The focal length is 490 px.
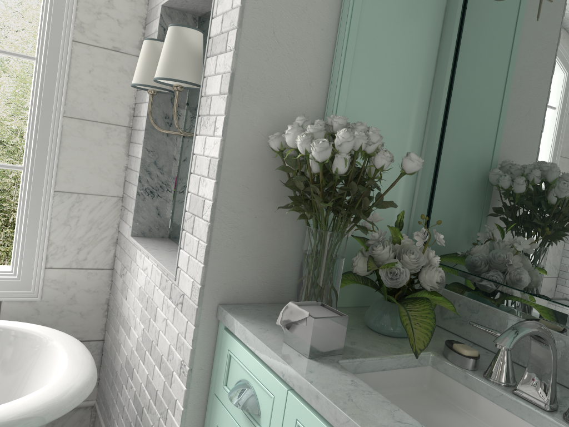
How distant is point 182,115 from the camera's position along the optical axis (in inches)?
94.0

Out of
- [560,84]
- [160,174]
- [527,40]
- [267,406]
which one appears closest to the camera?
[267,406]

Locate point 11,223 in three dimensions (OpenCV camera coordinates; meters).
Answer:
(-3.81, 0.42, 6.87)

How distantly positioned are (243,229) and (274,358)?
0.47m

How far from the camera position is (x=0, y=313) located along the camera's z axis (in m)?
2.36

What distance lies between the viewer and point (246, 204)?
1.59 meters

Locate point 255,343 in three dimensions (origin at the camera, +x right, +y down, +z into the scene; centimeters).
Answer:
(-8, 41, 135)

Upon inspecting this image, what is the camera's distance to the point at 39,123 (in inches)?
92.0

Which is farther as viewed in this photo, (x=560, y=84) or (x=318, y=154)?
(x=560, y=84)

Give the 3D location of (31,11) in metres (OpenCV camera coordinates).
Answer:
(-3.41, -2.45, 6.66)

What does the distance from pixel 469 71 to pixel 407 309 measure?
0.86m

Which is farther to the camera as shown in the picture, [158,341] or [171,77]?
[158,341]

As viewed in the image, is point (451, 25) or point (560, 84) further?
point (451, 25)

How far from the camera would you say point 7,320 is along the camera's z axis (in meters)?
2.17

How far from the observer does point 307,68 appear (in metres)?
1.63

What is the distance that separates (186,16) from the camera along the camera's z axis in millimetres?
2335

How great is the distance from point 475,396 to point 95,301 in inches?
77.3

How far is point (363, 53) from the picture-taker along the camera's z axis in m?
1.67

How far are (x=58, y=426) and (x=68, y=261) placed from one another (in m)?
0.88

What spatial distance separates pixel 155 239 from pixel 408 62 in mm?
1392

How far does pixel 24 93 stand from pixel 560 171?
700 cm

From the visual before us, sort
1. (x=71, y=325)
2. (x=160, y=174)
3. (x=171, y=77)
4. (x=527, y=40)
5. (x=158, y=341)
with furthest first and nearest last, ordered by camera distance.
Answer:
(x=71, y=325) → (x=160, y=174) → (x=158, y=341) → (x=171, y=77) → (x=527, y=40)

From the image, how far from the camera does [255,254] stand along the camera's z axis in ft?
5.34
